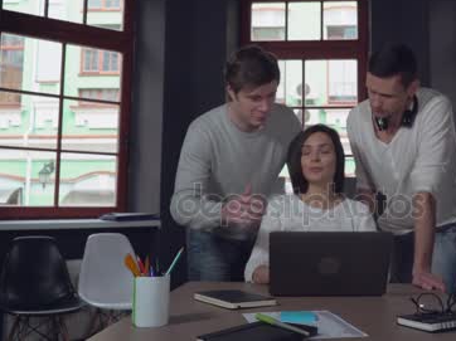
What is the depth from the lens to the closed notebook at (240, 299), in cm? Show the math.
Edge pixels: (194, 299), (275, 299)
Real span across the line of sight ~ 19.9 cm
Span in pixels = 275 - 194 = 81 px
Focal length ~ 630 px
Distance = focal length * real span / span in pixels = 630 * 19.9 / 81 = 154.8 cm
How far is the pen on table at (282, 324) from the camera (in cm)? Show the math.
Edge pixels: (255, 315), (310, 334)
Real span across the line of sight ~ 11.3 cm
Span in pixels = sqrt((310 - 255)**2 + (334 - 315)**2) = 58 px
Distance = focal length * real span / span in pixels = 630 * 11.3 / 58 = 122.7 cm
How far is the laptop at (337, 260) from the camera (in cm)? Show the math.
Edge pixels: (268, 264), (389, 264)
Real span across the line of sight ~ 31.2 cm
Span in pixels = 389 - 268 = 121 px
Distance = focal length * real span / span in pixels = 630 * 31.2 / 121 = 162.4 cm
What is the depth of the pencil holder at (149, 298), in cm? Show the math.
Edge pixels: (151, 276), (151, 328)
Real span across the line of sight ~ 10.7 cm
Span in pixels = 328 - 276 = 52 px
Distance = focal length * real span / span in pixels = 630 * 10.7 / 52 = 129.6 cm
